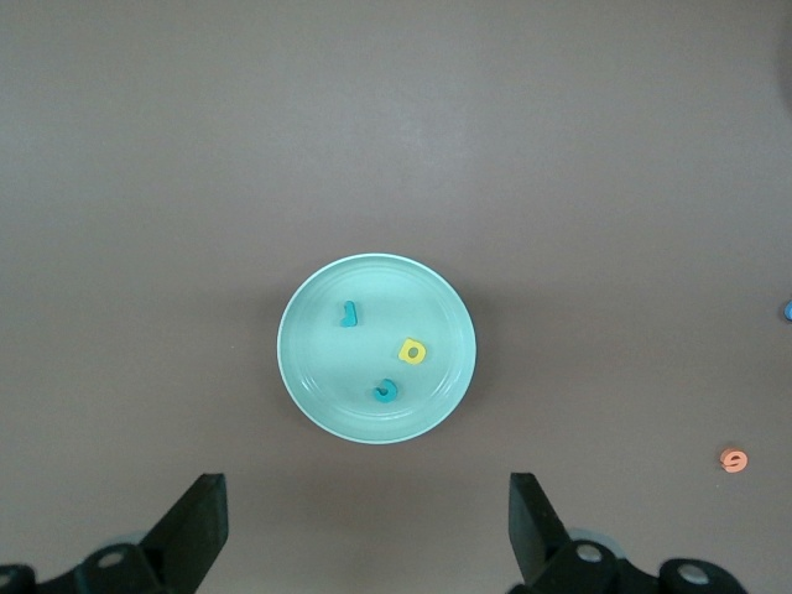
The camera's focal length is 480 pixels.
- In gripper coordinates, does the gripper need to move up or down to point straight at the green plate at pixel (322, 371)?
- down
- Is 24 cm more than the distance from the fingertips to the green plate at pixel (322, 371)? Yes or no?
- no
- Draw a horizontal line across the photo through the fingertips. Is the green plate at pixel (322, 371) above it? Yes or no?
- yes
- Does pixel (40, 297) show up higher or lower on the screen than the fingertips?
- higher
